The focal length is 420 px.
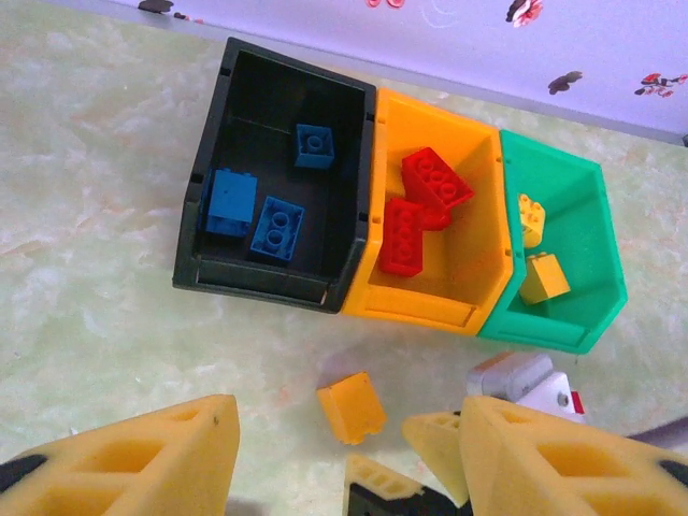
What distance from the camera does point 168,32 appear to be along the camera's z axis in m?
0.386

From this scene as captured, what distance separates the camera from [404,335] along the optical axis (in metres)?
0.362

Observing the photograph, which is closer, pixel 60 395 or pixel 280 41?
pixel 60 395

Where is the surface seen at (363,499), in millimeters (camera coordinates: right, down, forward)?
(10, 121, 209)

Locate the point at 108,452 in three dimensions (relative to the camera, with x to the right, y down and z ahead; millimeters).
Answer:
(-39, 32, 69)

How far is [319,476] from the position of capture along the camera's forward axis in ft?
0.986

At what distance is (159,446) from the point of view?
6.8 centimetres

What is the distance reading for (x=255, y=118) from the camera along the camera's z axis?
375mm

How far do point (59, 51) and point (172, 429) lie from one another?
393 millimetres

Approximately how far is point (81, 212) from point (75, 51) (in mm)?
149

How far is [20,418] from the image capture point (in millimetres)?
254

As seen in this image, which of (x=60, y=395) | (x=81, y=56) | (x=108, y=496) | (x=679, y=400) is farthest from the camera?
(x=679, y=400)

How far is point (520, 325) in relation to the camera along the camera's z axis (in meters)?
0.356

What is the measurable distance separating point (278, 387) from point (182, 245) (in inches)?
4.93

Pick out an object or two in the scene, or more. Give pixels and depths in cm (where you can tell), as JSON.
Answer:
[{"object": "green bin", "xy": [602, 253], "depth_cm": 38.2}, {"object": "black bin", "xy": [204, 242]}, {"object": "orange bin", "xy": [484, 231], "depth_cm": 35.3}]

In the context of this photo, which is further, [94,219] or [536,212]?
[536,212]

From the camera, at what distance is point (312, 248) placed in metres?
0.358

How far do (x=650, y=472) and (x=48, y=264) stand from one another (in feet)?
1.104
